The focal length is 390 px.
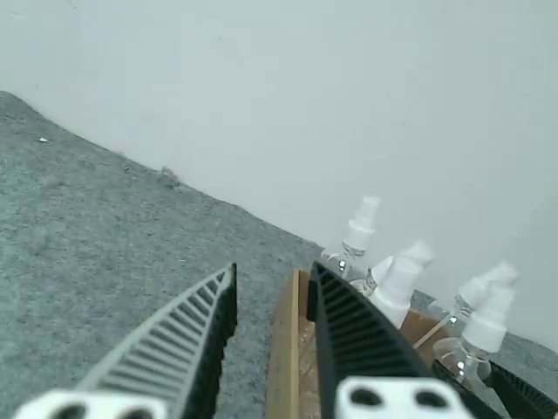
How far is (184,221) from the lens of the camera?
38.4cm

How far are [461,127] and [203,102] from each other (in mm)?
304

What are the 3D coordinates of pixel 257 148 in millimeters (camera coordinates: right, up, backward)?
(-24, 80, -502)

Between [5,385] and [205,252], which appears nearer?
[5,385]

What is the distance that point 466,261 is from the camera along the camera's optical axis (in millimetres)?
495

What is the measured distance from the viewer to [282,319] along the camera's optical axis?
312 mm

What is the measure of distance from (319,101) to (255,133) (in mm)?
90

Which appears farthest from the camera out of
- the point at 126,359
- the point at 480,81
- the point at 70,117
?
the point at 70,117

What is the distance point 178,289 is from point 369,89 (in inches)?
11.70

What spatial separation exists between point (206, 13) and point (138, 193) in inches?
8.73

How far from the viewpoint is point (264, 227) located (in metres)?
0.437

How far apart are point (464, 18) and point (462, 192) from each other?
186 mm

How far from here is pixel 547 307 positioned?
0.495 m

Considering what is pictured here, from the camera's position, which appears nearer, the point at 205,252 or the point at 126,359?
the point at 126,359

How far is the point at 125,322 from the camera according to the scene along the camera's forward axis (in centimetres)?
26.8

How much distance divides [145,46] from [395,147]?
32.7 centimetres

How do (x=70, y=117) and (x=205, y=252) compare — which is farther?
(x=70, y=117)

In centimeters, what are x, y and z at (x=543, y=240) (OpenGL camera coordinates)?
(31.4, -3.4, -46.5)

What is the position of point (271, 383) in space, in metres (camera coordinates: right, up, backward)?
(-0.003, -0.120, -0.277)

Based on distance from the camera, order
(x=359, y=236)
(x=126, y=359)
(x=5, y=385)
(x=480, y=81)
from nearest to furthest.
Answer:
(x=126, y=359), (x=5, y=385), (x=359, y=236), (x=480, y=81)

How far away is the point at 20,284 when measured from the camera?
0.867ft

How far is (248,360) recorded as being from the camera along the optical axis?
0.297m

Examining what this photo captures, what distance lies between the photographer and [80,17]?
489 millimetres
